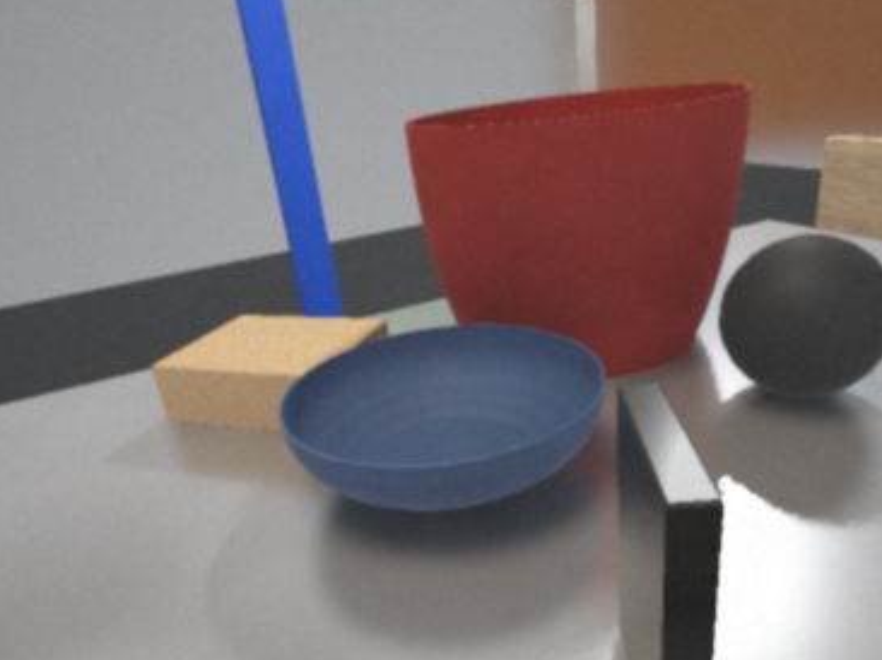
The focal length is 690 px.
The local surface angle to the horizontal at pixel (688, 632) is 90°.
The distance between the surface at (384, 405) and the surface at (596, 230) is 5 inches.
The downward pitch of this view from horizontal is 20°.
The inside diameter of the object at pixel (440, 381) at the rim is 5 inches.
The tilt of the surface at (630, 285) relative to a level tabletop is 79°.
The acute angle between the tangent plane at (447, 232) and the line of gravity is 7°.
